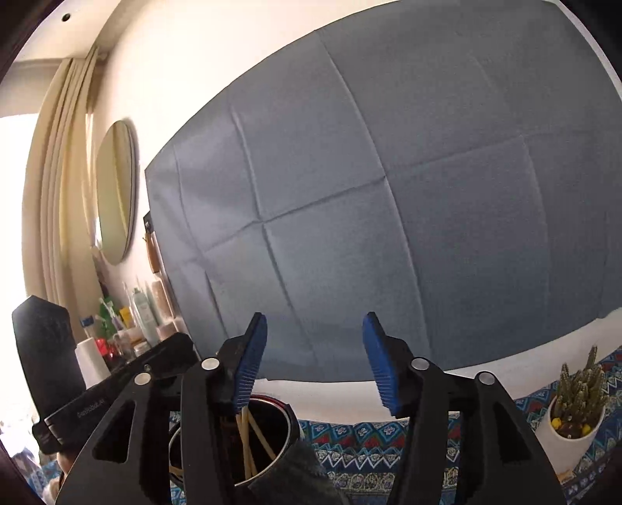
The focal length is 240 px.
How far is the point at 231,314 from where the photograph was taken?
47.6 cm

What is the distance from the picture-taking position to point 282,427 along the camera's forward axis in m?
0.156

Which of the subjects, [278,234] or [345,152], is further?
[278,234]

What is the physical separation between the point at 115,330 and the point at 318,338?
3.106 feet

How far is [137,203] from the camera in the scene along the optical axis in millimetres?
598

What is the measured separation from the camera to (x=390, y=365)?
7.9cm

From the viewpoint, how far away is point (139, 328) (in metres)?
0.670

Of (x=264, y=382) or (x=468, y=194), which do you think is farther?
(x=264, y=382)

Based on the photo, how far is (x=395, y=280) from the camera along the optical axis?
12.35 inches

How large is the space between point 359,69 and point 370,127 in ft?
0.341

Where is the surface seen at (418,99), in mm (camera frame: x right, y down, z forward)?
(148, -217, 247)

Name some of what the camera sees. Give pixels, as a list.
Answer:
- paper roll [93, 364]
- potted cactus [575, 408]

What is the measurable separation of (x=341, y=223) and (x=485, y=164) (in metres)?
0.221

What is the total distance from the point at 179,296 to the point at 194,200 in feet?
0.878

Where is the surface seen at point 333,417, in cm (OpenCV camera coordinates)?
(4.0, 27.0, 34.2)

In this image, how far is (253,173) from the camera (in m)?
0.382

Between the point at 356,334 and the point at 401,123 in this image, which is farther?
the point at 356,334

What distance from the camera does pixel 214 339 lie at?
1.743 feet
